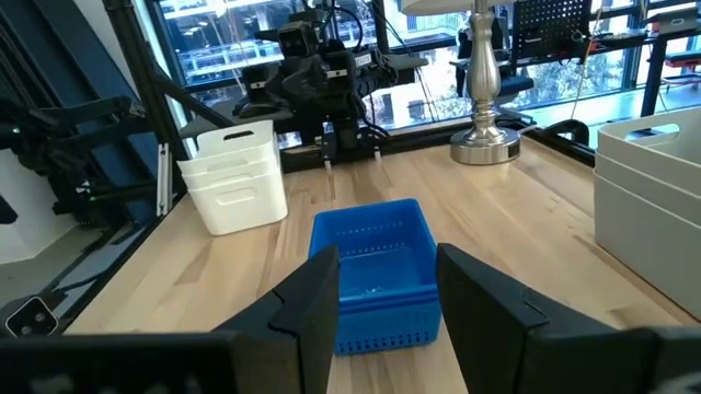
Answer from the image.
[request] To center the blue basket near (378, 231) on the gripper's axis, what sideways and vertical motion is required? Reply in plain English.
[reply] The gripper should go 0.014m right and 0.122m down.
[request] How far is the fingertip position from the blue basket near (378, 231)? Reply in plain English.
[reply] I estimate 0.298m.
